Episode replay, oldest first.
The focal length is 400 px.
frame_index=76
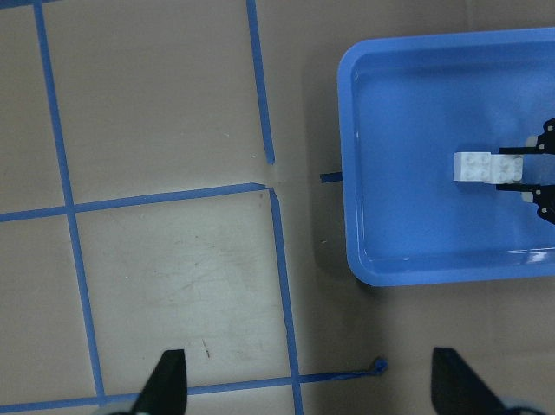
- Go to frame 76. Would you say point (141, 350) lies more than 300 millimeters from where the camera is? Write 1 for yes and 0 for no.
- 1
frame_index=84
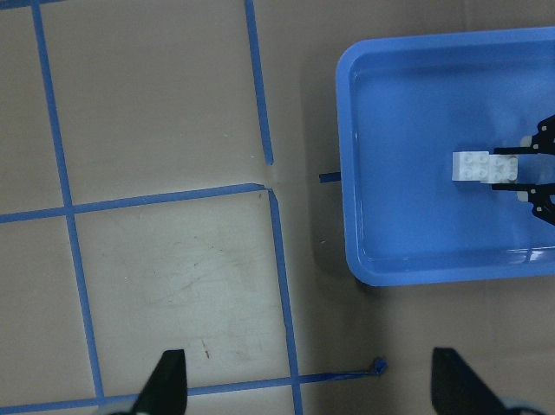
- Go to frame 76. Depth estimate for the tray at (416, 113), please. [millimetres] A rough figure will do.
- Looking through the camera, the tray at (416, 113) is about 456 millimeters away.
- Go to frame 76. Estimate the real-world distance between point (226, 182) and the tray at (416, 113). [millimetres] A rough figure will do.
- The straight-line distance between point (226, 182) and the tray at (416, 113) is 232 millimeters.
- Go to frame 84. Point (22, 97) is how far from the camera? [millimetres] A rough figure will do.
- The z-distance from the camera to point (22, 97) is 464 millimeters.
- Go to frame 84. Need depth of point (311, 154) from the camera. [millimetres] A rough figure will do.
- From where the picture was taken, point (311, 154) is about 464 millimeters away.
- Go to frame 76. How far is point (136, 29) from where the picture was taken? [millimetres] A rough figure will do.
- The z-distance from the camera to point (136, 29) is 455 millimeters.
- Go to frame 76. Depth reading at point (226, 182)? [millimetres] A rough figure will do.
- Measured from the camera, point (226, 182) is 469 millimeters away.
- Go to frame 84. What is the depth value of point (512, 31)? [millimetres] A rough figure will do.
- The z-distance from the camera to point (512, 31) is 417 millimeters.
